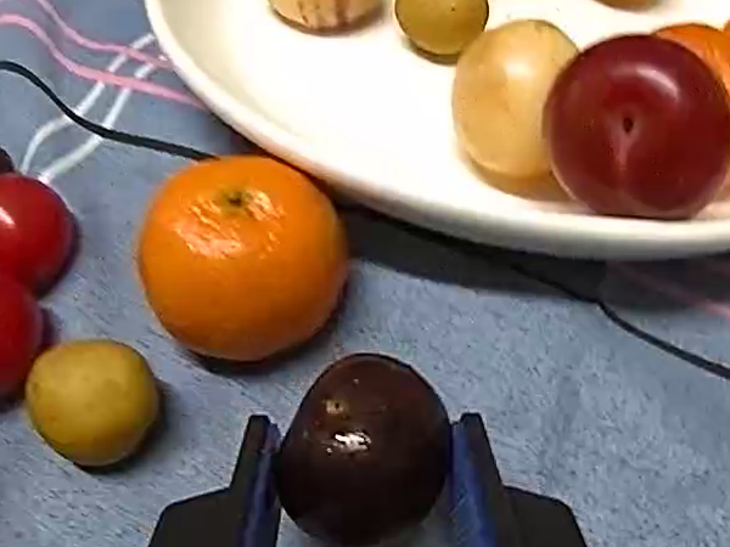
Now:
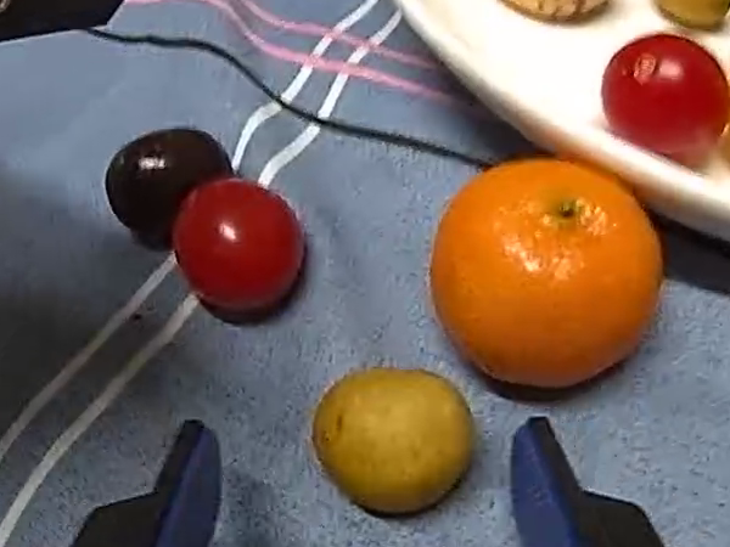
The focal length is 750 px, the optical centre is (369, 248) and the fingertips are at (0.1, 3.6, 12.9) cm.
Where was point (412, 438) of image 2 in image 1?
[87, 400]
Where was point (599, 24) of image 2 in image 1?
[366, 32]
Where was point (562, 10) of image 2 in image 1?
[325, 21]
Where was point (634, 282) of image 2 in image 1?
[298, 263]
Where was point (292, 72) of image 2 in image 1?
[87, 88]
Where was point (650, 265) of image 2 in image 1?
[323, 248]
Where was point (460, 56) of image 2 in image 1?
[186, 67]
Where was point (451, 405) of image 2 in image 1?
[131, 373]
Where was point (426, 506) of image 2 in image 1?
[118, 461]
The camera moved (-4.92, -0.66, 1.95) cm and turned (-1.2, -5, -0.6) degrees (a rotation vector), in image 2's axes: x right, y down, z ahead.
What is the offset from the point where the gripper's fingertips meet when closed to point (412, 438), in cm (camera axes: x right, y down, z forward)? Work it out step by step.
Same point in image 1: (87, 400)
Lens distortion: too large to triangulate
Depth by eye ≈ 12.1 cm
Right of the camera = (x − centre x) × depth / focal length = (412 − 369) × 12.1 / 750 = 0.7 cm
Down from the camera = (y − centre y) × depth / focal length = (438 − 248) × 12.1 / 750 = 3.1 cm
From the fingertips = (right, down, depth) − fingertips = (0.7, 3.1, 12.1) − (0.1, 3.6, 12.9) = (0.6, -0.5, -0.8) cm
Would the fingertips close on that exact spot? yes
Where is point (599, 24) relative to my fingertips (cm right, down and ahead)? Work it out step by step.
Same point in image 1: (366, 32)
Lens distortion: too large to triangulate
Depth by eye ≈ 21.1 cm
Right of the camera ≈ 6.9 cm
Down from the camera ≈ -6.7 cm
From the fingertips = (right, down, depth) − fingertips = (6.9, -6.7, 21.1) − (0.1, 3.6, 12.9) = (6.8, -10.3, 8.2) cm
Would the fingertips close on that exact spot? no
